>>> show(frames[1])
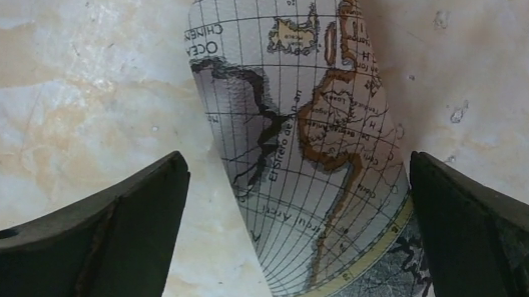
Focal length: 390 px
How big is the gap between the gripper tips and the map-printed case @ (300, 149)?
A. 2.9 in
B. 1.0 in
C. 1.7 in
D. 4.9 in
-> B
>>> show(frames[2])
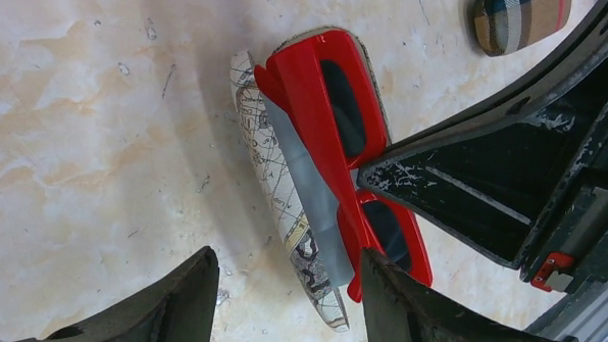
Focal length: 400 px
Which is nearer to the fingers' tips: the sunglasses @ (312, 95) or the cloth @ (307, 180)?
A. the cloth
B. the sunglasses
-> B
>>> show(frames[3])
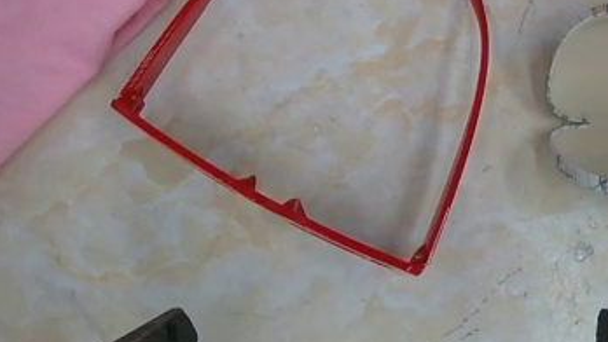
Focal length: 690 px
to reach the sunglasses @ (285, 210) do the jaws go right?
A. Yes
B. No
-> B
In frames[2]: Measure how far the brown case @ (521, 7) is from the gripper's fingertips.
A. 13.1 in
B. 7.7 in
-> A
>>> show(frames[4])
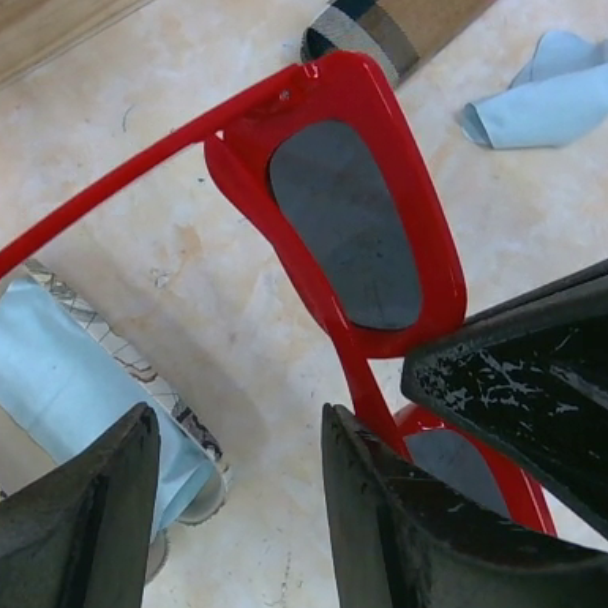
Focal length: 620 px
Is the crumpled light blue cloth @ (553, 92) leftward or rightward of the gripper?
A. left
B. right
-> B
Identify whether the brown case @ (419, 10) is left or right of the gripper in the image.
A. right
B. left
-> A
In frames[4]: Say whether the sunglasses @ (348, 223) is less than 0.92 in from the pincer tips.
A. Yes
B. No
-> B
